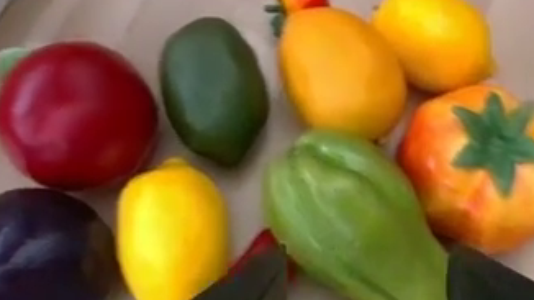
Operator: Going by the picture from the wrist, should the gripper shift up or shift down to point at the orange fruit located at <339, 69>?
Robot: Needs to go up.
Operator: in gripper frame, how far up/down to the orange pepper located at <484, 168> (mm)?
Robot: The gripper's vertical error to the orange pepper located at <484, 168>, expressed in its own frame, is 21 millimeters down.
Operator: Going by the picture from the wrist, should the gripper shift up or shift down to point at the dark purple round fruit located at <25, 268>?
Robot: Needs to go down.
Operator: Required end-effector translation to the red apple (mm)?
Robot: 117 millimeters to the left, 2 millimeters up and 124 millimeters forward in the hand's frame.
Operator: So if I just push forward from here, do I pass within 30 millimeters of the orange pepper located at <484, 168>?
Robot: No.
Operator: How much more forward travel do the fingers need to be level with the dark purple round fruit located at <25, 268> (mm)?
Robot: Around 87 millimeters to go.
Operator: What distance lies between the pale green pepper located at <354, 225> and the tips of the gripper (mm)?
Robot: 100 millimeters from the fingertips.
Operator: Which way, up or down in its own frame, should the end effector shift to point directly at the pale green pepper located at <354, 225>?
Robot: To aim directly at the pale green pepper located at <354, 225>, the end effector must shift, in its own frame, down.
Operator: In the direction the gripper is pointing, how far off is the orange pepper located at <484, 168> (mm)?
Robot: 122 millimeters in the pointing direction.
